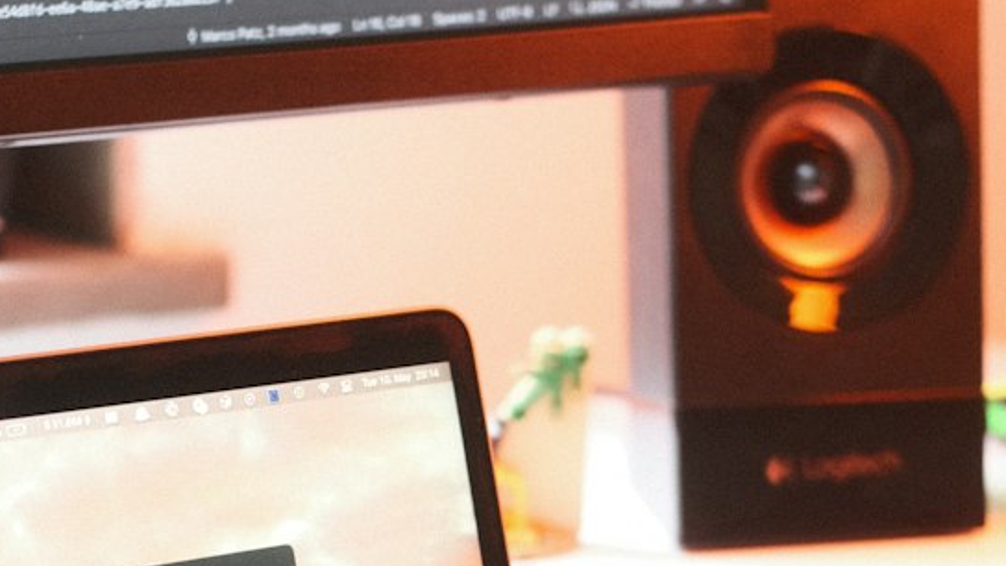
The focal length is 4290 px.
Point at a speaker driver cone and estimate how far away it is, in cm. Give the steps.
Location: (831, 182)
Edges: (783, 322), (875, 34)
Apparent size = √((875 − 783)² + (322 − 34)²) = 302 px
Actual size ≈ 8.5 cm
Distance from the camera = focal length × actual size / apparent size = 4290 × 8.5 / 302 = 120.7 cm
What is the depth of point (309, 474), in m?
0.978
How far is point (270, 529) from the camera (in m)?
0.973
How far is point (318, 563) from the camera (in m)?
0.978
